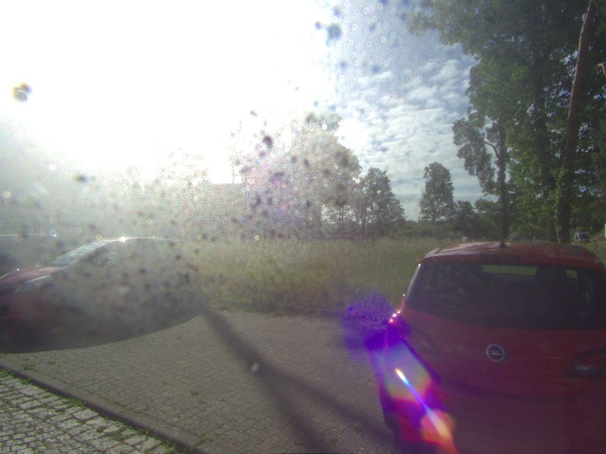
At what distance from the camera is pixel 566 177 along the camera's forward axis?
66.4 feet

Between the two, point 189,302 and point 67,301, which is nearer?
point 67,301

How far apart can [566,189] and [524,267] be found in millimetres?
22297

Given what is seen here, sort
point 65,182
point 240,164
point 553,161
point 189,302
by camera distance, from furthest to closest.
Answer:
1. point 65,182
2. point 240,164
3. point 553,161
4. point 189,302

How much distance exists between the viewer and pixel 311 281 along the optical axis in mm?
8228

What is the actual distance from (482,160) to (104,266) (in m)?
44.0

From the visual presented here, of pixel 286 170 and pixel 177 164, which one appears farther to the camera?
pixel 177 164

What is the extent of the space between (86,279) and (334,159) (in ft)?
146

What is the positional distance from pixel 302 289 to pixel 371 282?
152 centimetres

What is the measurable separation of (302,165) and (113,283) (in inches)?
1831

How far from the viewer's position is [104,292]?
708cm

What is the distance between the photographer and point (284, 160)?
53.7 metres

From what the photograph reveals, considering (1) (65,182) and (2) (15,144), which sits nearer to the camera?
(2) (15,144)

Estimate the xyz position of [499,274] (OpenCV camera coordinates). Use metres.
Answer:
(1.30, 0.30, 2.43)

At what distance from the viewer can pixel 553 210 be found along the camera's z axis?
956 inches

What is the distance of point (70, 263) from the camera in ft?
22.2

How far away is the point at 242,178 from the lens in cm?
4843

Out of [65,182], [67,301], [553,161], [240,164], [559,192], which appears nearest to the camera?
[67,301]

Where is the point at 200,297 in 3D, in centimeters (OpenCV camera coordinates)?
(-244, 162, 886)

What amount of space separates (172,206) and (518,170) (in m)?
64.3

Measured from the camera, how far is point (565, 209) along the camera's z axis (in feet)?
67.2

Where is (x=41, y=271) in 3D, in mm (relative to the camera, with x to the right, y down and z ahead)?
(-4585, 742, 6583)

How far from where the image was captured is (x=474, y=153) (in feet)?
145
